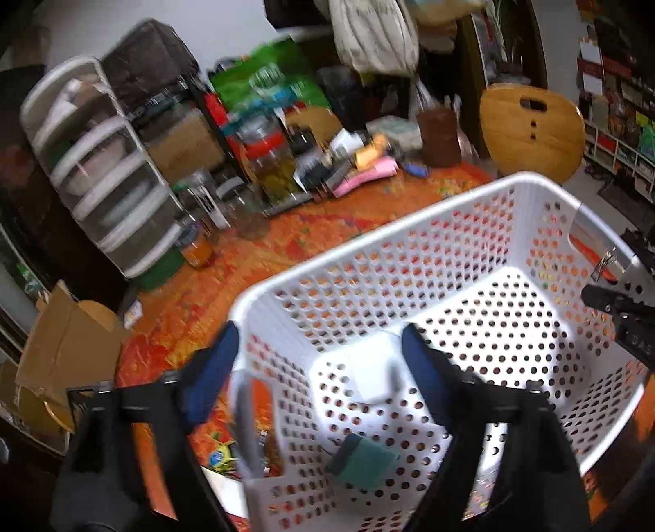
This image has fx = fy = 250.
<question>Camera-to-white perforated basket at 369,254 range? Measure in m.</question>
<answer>0.199 m.</answer>
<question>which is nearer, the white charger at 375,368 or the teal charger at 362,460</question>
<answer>The teal charger.</answer>
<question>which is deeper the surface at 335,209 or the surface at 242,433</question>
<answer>The surface at 335,209.</answer>
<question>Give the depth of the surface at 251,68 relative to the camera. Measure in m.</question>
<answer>0.736 m.</answer>
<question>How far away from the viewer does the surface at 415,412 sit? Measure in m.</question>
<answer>0.183 m.</answer>
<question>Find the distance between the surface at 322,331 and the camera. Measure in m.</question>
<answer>0.238 m.</answer>
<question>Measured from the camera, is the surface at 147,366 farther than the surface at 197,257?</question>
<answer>No.</answer>
